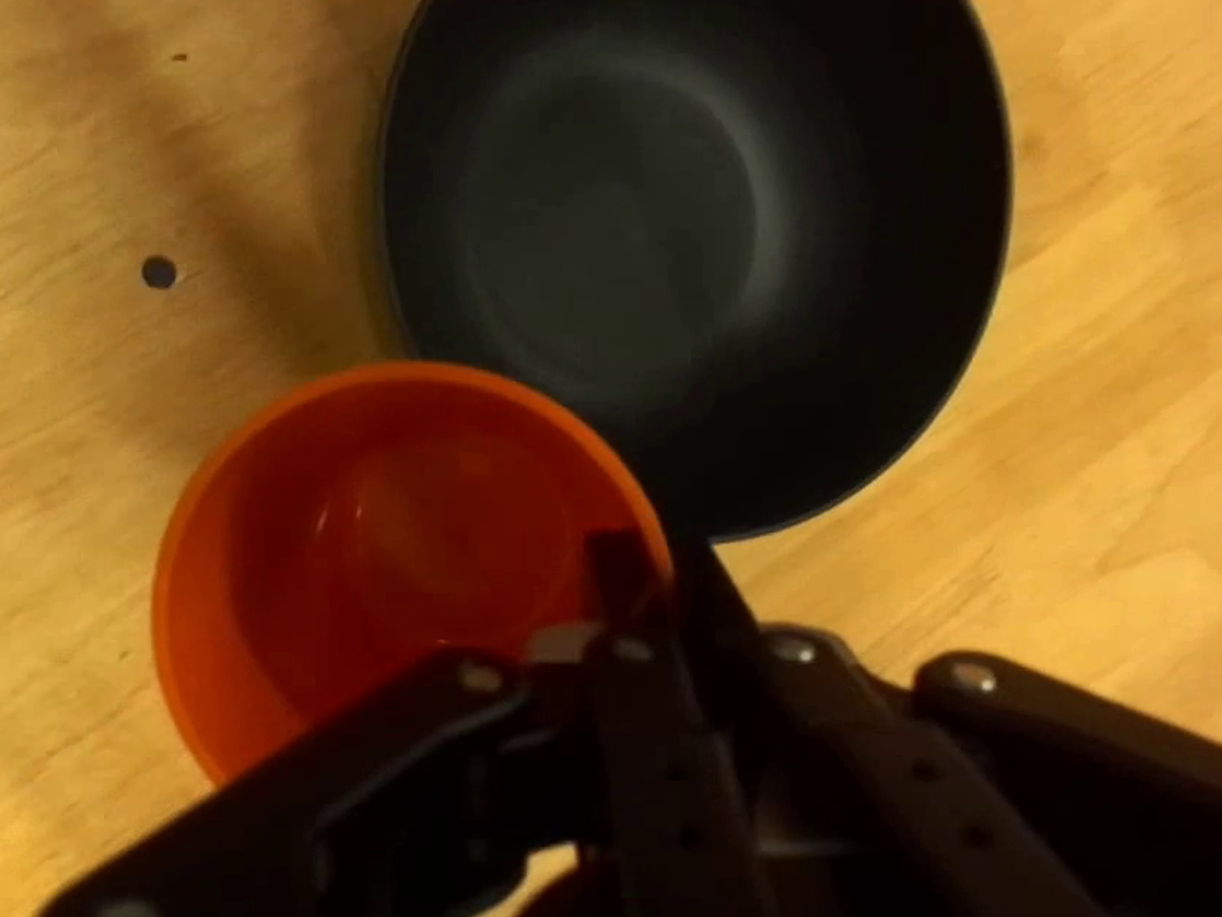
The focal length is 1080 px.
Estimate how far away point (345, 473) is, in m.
0.208
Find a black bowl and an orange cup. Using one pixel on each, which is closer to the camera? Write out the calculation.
Black bowl: at (694, 169), depth ≈ 32.5 cm
Orange cup: at (388, 518), depth ≈ 21.0 cm
Depths: 21.0 < 32.5
Closer to the camera: orange cup
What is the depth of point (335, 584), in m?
0.209
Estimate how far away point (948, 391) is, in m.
0.287
